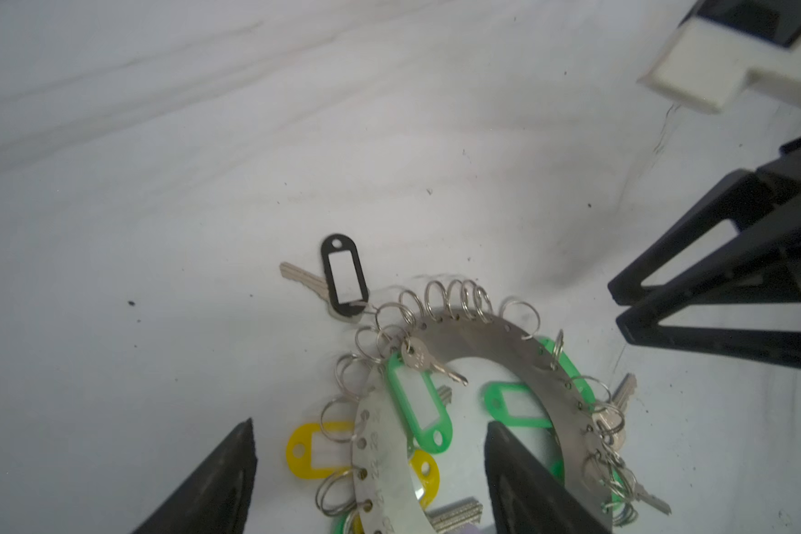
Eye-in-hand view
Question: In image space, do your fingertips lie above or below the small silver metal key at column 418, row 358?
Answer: Below

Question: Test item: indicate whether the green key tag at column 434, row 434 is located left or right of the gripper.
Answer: Right

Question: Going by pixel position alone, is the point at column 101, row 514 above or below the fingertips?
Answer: Below

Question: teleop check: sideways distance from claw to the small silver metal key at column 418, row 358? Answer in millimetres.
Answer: 29 millimetres to the right

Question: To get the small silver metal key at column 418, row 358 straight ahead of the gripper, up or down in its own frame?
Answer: Down

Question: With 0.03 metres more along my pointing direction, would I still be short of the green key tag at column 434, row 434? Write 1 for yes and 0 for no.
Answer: 1

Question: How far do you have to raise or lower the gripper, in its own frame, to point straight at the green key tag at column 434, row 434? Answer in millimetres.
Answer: 57 millimetres down

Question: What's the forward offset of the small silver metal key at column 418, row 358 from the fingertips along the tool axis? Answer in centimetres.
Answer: 7.2 centimetres

